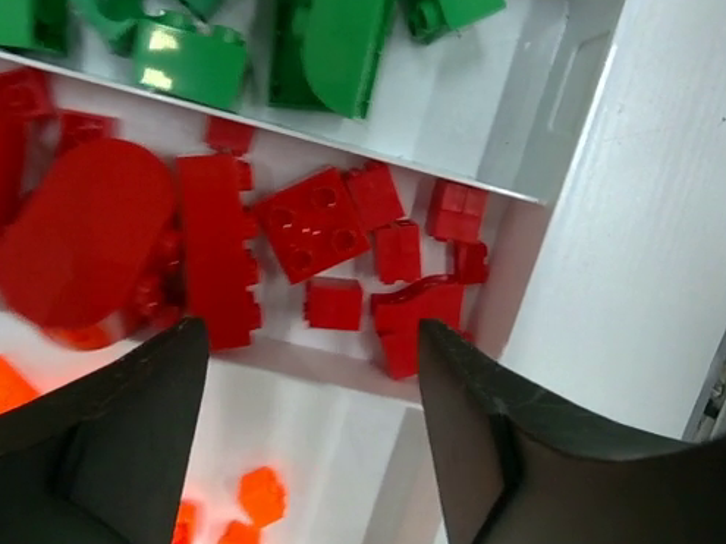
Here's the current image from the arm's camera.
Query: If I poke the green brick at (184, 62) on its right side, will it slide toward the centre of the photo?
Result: no
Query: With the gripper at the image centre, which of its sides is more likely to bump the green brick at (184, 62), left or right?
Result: left
